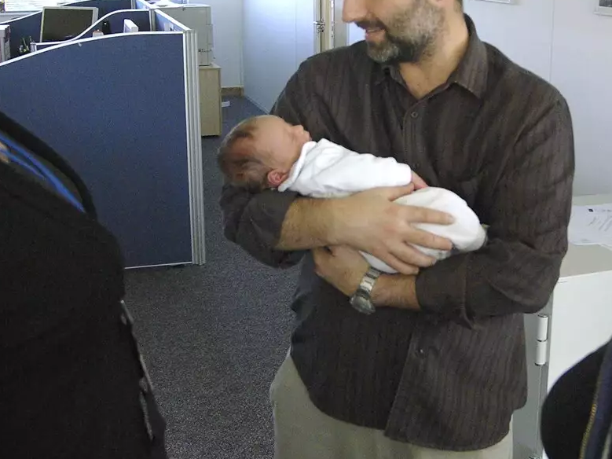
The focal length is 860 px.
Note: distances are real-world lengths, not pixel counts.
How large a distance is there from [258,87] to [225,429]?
6.56m

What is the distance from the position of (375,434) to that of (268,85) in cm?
746

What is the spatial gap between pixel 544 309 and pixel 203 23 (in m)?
6.05

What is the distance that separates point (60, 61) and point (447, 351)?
3282 mm

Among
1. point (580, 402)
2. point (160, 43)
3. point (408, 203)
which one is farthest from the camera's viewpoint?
point (160, 43)

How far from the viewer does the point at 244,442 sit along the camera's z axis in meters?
2.92

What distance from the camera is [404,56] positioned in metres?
1.47

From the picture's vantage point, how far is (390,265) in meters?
1.42

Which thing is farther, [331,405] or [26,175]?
[331,405]

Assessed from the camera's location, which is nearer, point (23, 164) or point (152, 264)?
point (23, 164)

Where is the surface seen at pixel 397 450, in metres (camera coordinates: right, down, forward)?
(0.16, 0.39, 1.53)

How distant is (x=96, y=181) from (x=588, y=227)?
104 inches

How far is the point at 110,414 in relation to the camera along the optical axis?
105 cm

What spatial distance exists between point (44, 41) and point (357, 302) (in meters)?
5.07

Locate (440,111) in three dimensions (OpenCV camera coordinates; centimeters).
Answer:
(23, -21, 149)

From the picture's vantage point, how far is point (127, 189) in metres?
4.43

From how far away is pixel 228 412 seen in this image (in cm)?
312

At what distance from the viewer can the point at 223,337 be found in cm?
375

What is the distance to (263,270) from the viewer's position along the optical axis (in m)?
4.52

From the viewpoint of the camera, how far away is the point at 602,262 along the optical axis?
230cm

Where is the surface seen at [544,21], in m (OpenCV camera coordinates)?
(1.03, -0.89, 3.64)

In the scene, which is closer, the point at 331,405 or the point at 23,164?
the point at 23,164

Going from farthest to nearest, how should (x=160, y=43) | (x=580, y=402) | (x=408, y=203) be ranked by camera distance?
(x=160, y=43)
(x=408, y=203)
(x=580, y=402)
